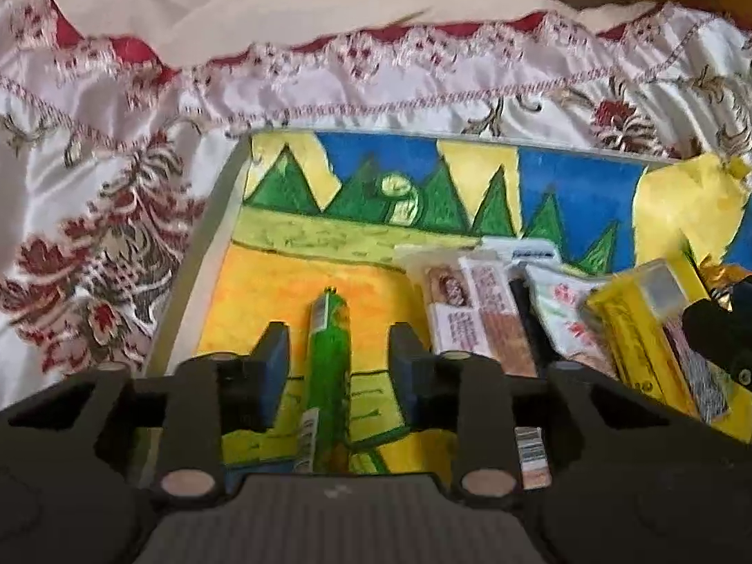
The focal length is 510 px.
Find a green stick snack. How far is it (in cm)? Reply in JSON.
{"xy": [321, 439], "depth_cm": 15.9}
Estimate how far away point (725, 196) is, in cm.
29.3
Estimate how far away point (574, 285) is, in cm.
24.6
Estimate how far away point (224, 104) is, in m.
0.38
